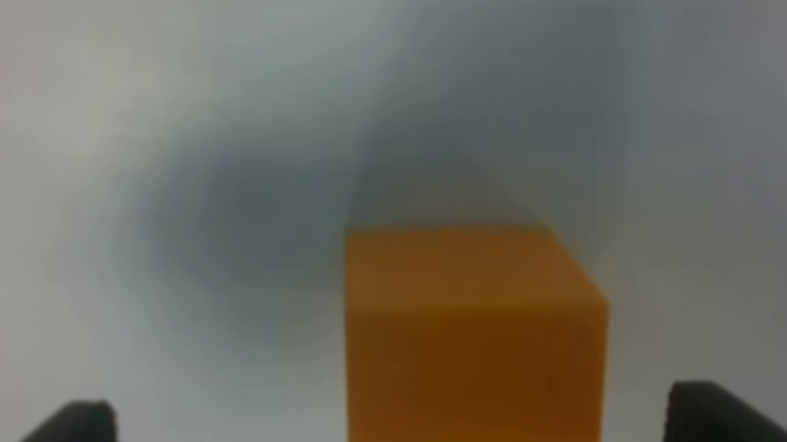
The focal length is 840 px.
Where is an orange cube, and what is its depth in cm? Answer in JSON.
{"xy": [472, 376], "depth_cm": 12.9}
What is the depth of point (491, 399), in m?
0.130
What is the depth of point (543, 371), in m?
0.129
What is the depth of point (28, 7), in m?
0.153
